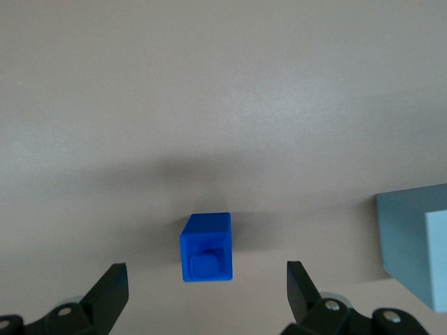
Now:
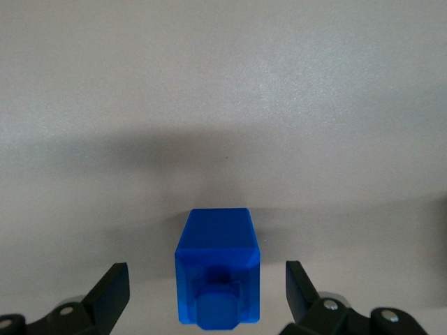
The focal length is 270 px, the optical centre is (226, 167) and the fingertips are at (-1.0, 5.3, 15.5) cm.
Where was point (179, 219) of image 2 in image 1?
[182, 221]
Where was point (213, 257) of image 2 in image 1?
[203, 238]
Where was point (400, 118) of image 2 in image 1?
[338, 141]
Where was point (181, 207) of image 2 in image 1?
[183, 213]
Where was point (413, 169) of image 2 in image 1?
[343, 183]
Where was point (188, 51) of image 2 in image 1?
[183, 92]
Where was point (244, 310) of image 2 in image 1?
[221, 271]
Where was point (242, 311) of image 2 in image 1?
[221, 271]
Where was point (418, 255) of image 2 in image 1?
[350, 243]
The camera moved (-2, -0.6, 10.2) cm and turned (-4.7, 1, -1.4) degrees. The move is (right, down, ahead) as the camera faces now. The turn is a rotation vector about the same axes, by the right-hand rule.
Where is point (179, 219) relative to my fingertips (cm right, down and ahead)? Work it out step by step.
Same point in image 1: (182, 221)
Lens distortion: small
With the camera's turn undone = (182, 221) rotated by (4.7, -1, 1.4) degrees = (177, 197)
Parallax in y = 197 − 219 = -22 px
Pixels from centre = 197 − 167 = 30 px
Depth = (focal length × move down − pixels from centre × move ahead) ÷ parallax = (270 × (-0.6) − 30 × 10.2) ÷ (-22) = (-162 − 306) ÷ (-22) = -468 ÷ (-22) = 21.3 cm
Right of the camera = (x − centre x) × depth ÷ focal length = (179 − 226) × 21.3 ÷ 270 = -3.7 cm
Down from the camera = (y − centre y) × depth ÷ focal length = (219 − 167) × 21.3 ÷ 270 = 4.1 cm
Offset = (right, down, depth) − fingertips = (-3.7, 4.1, 21.3) − (-1.0, 5.3, 15.5) = (-2.7, -1.2, 5.8) cm
If I closed now, would that point be between the fingertips? no
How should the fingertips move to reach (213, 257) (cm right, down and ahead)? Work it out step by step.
Same point in image 1: (203, 238)
Lens distortion: small
With the camera's turn undone = (203, 238) rotated by (4.7, -1, 1.4) degrees = (197, 214)
Parallax in y = 214 − 257 = -43 px
Pixels from centre = 214 − 167 = 47 px
Depth = (focal length × move down − pixels from centre × move ahead) ÷ parallax = (270 × (-0.6) − 47 × 10.2) ÷ (-43) = (-162 − 479.4) ÷ (-43) = -641.4 ÷ (-43) = 14.9 cm
Right of the camera = (x − centre x) × depth ÷ focal length = (213 − 226) × 14.9 ÷ 270 = -0.7 cm
Down from the camera = (y − centre y) × depth ÷ focal length = (257 − 167) × 14.9 ÷ 270 = 5.0 cm
Offset = (right, down, depth) − fingertips = (-0.7, 5.0, 14.9) − (-1.0, 5.3, 15.5) = (0.3, -0.3, -0.6) cm
If I closed now, would that point be between the fingertips? yes
